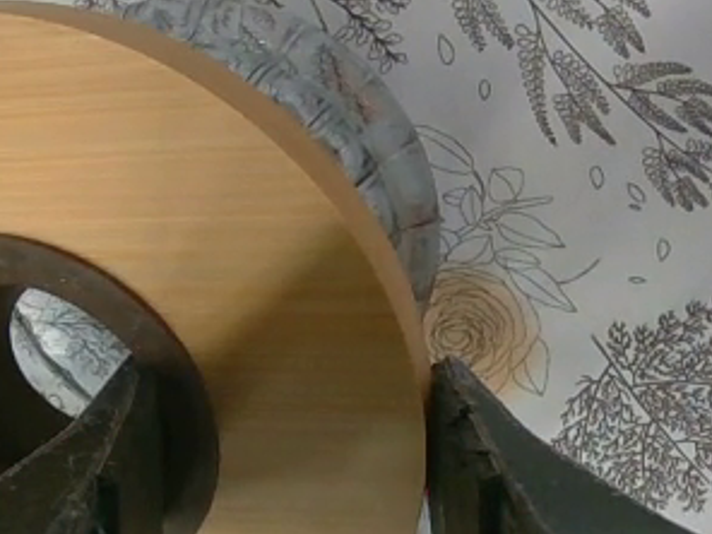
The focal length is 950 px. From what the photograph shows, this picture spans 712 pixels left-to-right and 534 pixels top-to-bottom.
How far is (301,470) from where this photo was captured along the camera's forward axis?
0.136 m

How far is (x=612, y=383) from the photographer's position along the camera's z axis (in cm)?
24.8

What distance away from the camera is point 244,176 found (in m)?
0.119

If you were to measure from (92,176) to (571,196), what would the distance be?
0.460ft

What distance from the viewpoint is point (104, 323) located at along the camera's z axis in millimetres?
132

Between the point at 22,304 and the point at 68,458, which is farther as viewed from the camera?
the point at 22,304

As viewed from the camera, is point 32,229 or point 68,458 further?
point 32,229

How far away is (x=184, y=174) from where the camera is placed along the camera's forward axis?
12.0 cm

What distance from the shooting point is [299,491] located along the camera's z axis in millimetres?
137

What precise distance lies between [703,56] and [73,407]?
158 mm

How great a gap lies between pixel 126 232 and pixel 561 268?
0.140m

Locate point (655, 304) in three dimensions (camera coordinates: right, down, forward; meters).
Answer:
(0.075, 0.009, 0.240)

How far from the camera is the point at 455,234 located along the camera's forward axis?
23.8 centimetres

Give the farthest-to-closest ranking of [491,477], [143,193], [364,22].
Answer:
[364,22] > [143,193] > [491,477]

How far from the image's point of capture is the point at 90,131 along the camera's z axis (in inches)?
4.72

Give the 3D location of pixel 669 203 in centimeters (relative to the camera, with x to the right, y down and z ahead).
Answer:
(7.6, -1.5, 23.1)

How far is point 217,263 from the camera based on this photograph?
12.5cm

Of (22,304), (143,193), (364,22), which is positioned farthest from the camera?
(364,22)

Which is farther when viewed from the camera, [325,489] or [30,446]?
[30,446]

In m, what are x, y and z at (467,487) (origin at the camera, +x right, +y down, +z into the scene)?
(0.013, 0.027, 0.115)

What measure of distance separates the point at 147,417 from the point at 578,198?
143mm

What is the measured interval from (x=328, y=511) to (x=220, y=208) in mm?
48

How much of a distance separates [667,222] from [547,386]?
52mm
